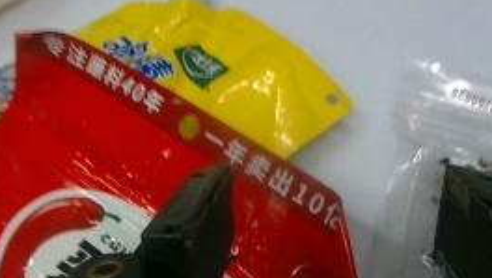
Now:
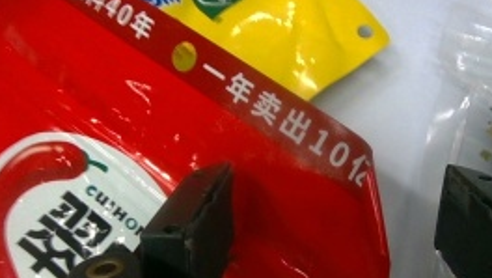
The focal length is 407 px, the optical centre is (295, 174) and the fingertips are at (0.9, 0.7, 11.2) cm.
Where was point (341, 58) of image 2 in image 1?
[313, 122]
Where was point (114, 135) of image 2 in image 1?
[127, 191]
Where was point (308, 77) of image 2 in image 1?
[286, 138]
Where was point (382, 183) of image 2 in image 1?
[351, 225]
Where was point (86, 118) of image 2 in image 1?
[102, 177]
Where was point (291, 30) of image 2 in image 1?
[270, 98]
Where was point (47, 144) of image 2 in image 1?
[66, 200]
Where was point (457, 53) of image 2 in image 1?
[409, 115]
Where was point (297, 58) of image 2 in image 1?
[276, 122]
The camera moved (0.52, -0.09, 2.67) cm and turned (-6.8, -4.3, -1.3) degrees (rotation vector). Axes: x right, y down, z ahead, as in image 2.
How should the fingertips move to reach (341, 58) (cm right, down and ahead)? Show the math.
Match in image 1: (313, 122)
Lens distortion: small
Without the rotation = (313, 122) rotated by (6.8, 4.3, 1.3) degrees = (346, 72)
Disparity in y = 72 − 58 = 14 px
Pixels from centre = 72 − 174 = -102 px
Depth = (focal length × move down − pixels from centre × move ahead) / disparity = (407 × (-0.09) − (-102) × 2.67) / 14 = (-36.63 − (-272.34)) / 14 = 235.71 / 14 = 16.8 cm
Right of the camera = (x − centre x) × depth / focal length = (341 − 295) × 16.8 / 407 = 1.9 cm
Down from the camera = (y − centre y) × depth / focal length = (58 − 174) × 16.8 / 407 = -4.8 cm
From the fingertips = (right, down, depth) − fingertips = (1.9, -4.8, 16.8) − (0.9, 0.7, 11.2) = (1.0, -5.5, 5.6) cm
Would closing now pinch that exact spot? no
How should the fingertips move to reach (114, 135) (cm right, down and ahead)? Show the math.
Match in image 1: (127, 191)
Lens distortion: small
Without the rotation = (127, 191) rotated by (6.8, 4.3, 1.3) degrees = (162, 139)
Disparity in x = 162 − 114 = 48 px
Pixels from centre = 162 − 295 = -133 px
Depth = (focal length × move right − pixels from centre × move ahead) / disparity = (407 × 0.52 − (-133) × 2.67) / 48 = (211.64 − (-355.11)) / 48 = 566.75 / 48 = 11.8 cm
Right of the camera = (x − centre x) × depth / focal length = (114 − 295) × 11.8 / 407 = -5.2 cm
Down from the camera = (y − centre y) × depth / focal length = (135 − 174) × 11.8 / 407 = -1.1 cm
From the fingertips = (right, down, depth) − fingertips = (-5.2, -1.1, 11.8) − (0.9, 0.7, 11.2) = (-6.1, -1.8, 0.6) cm
Would closing now pinch that exact spot? no
